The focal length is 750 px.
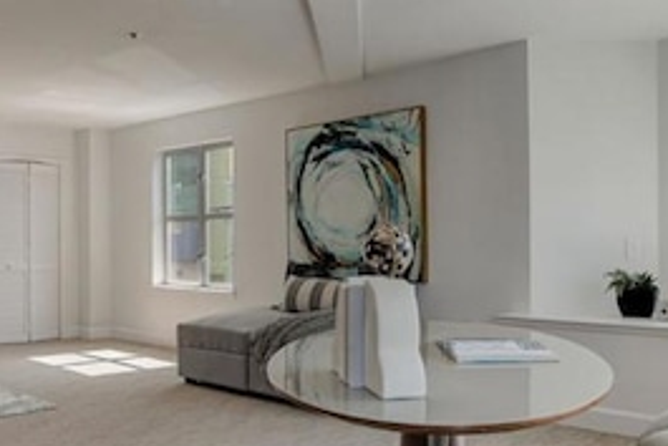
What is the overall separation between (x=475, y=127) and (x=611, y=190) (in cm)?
98

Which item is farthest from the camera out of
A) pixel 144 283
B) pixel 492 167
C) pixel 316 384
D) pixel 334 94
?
pixel 144 283

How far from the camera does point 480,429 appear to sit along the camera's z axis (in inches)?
55.5

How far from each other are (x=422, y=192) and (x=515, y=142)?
0.85 meters

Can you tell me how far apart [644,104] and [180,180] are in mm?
4825

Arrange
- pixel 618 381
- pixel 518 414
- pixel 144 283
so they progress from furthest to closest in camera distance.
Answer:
pixel 144 283 > pixel 618 381 > pixel 518 414

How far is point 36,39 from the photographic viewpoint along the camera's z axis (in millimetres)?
4924

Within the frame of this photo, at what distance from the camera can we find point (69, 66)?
18.6 feet

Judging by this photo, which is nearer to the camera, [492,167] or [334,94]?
[492,167]

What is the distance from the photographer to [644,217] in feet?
15.0

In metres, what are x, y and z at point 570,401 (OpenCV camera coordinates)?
(0.52, 0.39, 1.57)

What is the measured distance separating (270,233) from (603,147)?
306 cm

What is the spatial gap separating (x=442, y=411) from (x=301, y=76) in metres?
4.63

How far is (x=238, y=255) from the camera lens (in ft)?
22.8

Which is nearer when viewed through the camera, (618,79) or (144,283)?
(618,79)

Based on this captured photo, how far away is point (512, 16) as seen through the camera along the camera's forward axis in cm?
424

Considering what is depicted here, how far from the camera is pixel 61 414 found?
4818 mm

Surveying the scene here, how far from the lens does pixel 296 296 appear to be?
5861mm

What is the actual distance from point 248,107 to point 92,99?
1349 millimetres

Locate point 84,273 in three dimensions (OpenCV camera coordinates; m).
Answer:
(-2.74, 0.59, 8.63)

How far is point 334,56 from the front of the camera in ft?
16.9

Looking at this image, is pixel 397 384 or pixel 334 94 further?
pixel 334 94

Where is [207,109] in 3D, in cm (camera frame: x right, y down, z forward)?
(-115, -105, 732)
